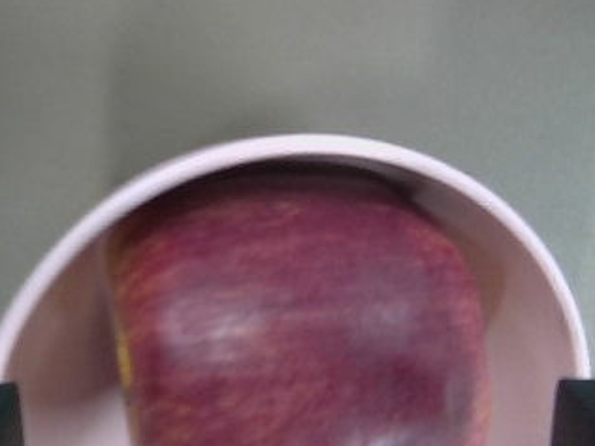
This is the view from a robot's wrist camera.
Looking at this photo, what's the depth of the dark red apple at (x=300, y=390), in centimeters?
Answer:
15.6 centimeters
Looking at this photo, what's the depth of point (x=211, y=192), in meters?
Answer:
0.165 meters
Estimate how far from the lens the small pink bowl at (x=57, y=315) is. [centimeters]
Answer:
17.0 centimeters
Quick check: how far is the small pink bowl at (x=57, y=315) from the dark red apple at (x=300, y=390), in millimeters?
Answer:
51 millimeters
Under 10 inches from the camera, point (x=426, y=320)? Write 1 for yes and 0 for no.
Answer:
1
